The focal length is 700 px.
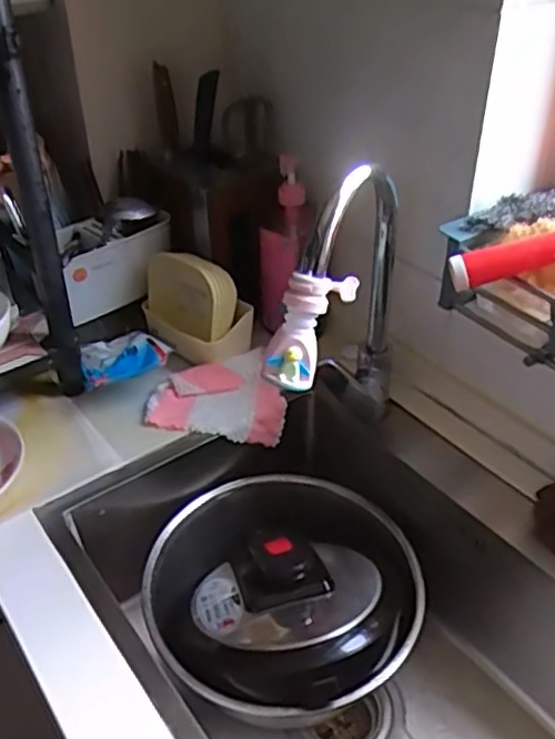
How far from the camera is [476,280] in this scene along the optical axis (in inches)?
27.28

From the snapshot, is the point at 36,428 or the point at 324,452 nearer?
the point at 36,428

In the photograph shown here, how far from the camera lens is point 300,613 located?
754mm

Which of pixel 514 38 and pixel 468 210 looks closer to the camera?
pixel 514 38

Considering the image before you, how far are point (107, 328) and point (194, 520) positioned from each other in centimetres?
30.5

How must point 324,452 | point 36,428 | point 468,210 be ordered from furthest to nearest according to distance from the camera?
point 324,452 > point 36,428 > point 468,210

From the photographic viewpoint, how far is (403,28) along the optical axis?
3.791 ft

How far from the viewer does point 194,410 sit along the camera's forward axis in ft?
2.972

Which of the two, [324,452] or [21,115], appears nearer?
[21,115]

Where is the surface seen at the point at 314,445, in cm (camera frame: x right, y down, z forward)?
(5.1, 10.4, 96.6)

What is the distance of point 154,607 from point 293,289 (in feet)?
1.378

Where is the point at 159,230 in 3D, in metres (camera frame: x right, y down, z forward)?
(-0.167, -0.197, 0.977)

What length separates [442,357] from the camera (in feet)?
2.936

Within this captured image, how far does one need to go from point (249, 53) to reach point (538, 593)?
2.587 ft

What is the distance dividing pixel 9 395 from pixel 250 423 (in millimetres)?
318

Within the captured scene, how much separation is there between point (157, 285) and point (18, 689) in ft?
1.847

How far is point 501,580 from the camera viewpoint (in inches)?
33.34

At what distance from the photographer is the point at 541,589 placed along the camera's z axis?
32.21 inches

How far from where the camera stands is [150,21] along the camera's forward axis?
30.49 inches

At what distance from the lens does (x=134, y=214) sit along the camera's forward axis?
32.34 inches

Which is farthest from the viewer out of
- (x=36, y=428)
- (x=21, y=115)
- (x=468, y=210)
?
(x=36, y=428)

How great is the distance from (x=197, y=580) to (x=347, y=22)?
2.814ft

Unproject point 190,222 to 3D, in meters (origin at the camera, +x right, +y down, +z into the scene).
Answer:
(-0.123, -0.208, 0.979)
